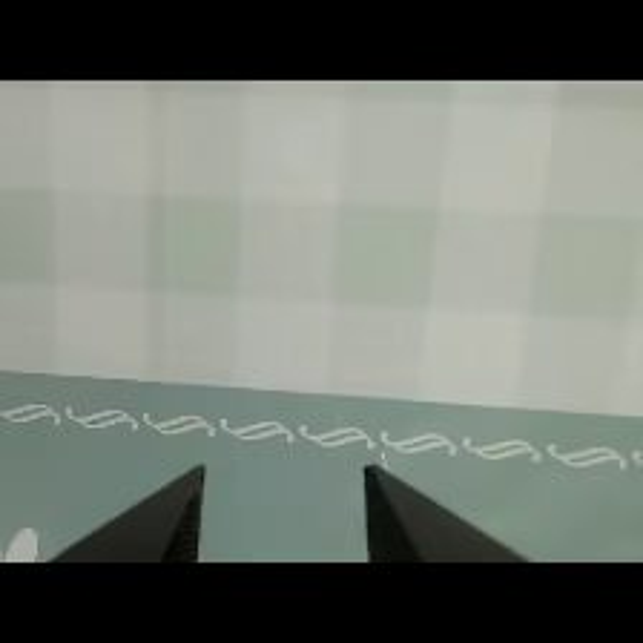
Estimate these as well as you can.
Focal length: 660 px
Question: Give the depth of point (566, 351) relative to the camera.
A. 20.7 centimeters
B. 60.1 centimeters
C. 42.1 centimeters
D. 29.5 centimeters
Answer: D

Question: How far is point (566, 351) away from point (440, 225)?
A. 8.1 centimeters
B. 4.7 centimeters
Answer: A

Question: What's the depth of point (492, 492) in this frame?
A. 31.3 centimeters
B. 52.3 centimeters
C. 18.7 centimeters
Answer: A

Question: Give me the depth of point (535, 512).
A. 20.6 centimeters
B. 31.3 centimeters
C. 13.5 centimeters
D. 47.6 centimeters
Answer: B

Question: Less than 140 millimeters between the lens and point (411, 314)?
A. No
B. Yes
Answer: A

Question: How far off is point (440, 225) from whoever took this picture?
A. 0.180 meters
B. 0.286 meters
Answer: B

